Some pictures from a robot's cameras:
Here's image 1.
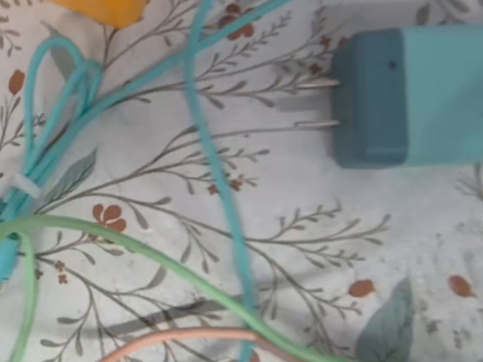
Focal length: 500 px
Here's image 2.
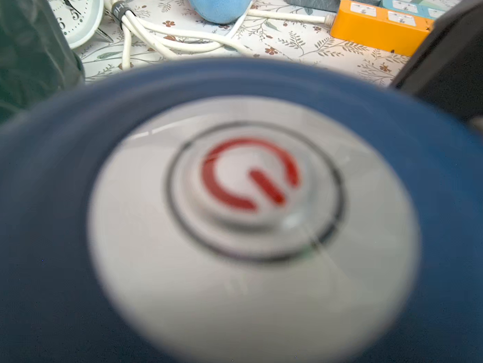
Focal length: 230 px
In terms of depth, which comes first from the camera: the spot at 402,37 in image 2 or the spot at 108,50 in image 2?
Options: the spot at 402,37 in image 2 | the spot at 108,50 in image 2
the spot at 108,50 in image 2
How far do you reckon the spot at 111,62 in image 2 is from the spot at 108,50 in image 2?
2.0 centimetres
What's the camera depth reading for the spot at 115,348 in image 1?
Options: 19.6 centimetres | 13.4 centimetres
19.6 centimetres
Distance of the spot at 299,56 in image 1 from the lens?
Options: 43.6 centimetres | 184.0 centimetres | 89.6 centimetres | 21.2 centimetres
21.2 centimetres
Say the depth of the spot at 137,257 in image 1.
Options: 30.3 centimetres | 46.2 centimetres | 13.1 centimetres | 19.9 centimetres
19.9 centimetres
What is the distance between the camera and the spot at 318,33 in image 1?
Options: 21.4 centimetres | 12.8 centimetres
21.4 centimetres
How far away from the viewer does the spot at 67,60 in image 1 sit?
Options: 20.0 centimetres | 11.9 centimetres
20.0 centimetres
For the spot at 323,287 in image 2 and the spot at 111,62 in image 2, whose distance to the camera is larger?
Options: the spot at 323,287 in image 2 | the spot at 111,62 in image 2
the spot at 111,62 in image 2
